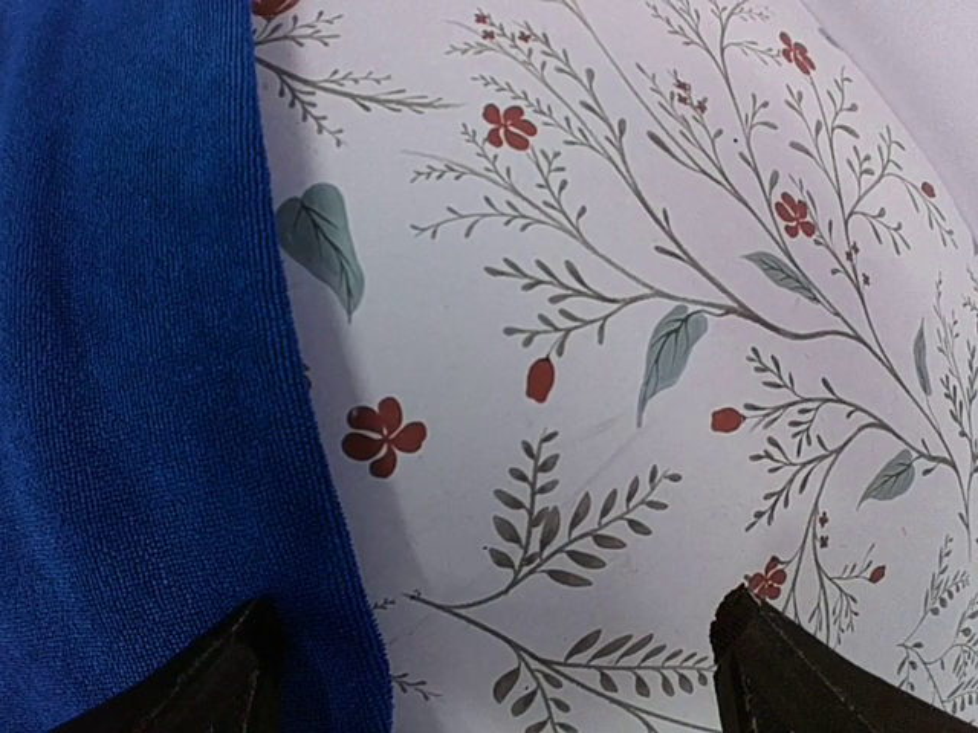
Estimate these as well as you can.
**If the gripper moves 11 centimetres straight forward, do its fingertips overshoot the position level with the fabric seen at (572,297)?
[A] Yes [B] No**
[A] Yes

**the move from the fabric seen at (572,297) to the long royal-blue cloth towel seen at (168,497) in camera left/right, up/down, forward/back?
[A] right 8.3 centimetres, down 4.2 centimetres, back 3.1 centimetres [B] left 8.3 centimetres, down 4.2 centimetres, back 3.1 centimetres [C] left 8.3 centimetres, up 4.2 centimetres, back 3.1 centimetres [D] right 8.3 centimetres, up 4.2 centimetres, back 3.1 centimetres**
[B] left 8.3 centimetres, down 4.2 centimetres, back 3.1 centimetres

